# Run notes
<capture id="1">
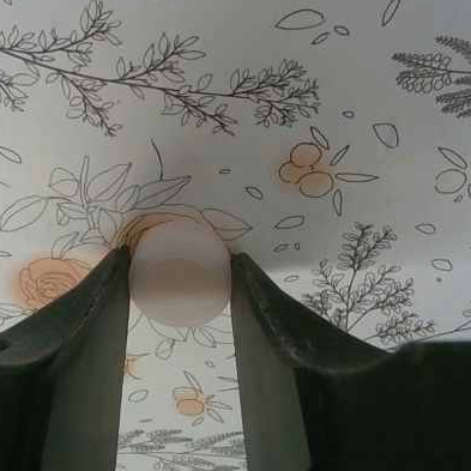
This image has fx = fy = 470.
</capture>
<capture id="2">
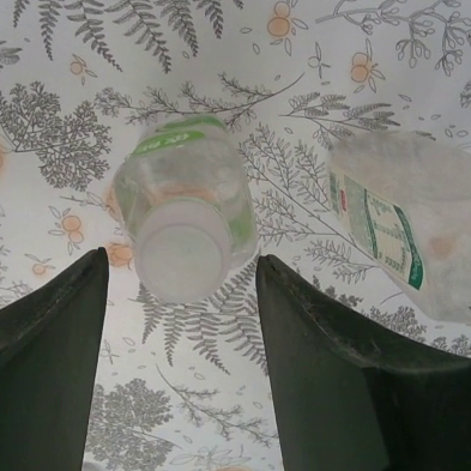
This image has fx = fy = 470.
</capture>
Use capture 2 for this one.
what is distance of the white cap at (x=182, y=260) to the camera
~15.7 centimeters
